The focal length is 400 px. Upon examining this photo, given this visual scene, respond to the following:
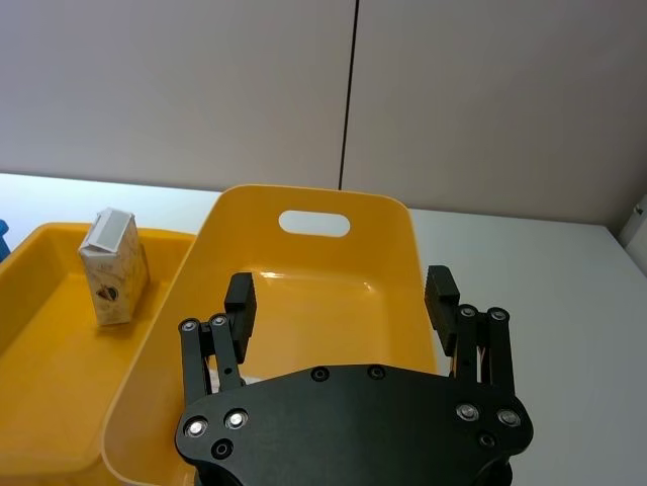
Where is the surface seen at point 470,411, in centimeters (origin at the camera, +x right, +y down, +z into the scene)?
(4.1, 4.8, 11.1)

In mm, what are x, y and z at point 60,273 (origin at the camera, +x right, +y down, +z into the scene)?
(-303, 36, 450)

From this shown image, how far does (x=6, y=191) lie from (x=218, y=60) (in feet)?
1.241

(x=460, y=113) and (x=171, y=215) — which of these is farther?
(x=171, y=215)

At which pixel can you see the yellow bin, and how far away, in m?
(403,218), 0.403 m

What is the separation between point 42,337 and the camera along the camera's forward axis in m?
0.394

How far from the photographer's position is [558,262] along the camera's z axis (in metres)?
0.503

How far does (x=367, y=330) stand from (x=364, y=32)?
0.325 meters

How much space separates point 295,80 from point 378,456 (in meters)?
0.458

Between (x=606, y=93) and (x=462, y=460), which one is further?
(x=606, y=93)

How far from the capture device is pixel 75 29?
46.6 cm

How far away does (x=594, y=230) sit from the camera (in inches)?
22.16

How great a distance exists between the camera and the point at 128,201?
577mm

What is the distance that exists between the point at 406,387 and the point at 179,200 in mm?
538

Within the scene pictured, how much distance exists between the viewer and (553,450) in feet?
1.049

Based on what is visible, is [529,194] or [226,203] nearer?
[226,203]

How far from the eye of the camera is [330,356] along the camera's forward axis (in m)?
0.397

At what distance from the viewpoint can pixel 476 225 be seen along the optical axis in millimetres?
563
